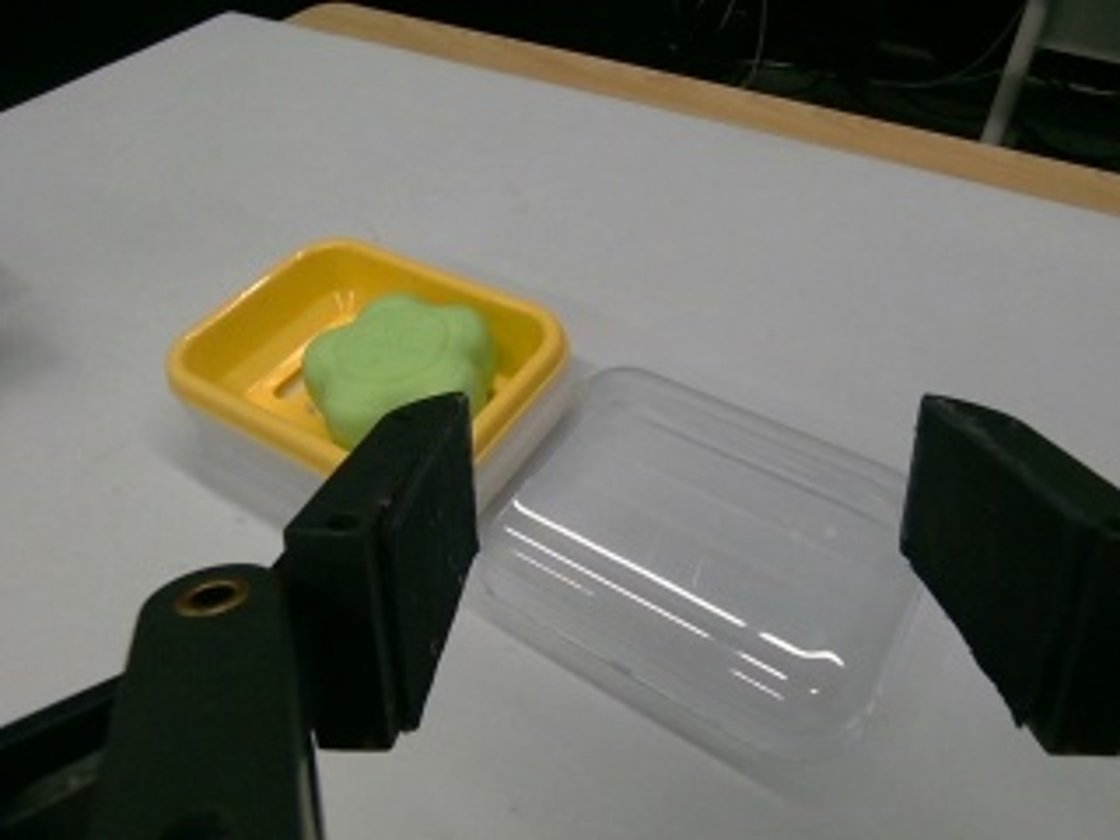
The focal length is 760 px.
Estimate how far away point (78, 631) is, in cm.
23.9
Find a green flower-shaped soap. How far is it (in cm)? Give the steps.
Location: (411, 355)
Opposite edges: (306, 387), (492, 339)
Apparent span = √((492 − 306)² + (387 − 339)²) = 192 px
Real span ≈ 6.3 cm
Depth = focal length × real span / apparent span = 760 × 6.3 / 192 = 24.9 cm
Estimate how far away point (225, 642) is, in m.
0.060
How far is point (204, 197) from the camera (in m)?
0.406
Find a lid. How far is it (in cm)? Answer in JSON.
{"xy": [691, 565], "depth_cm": 24.4}
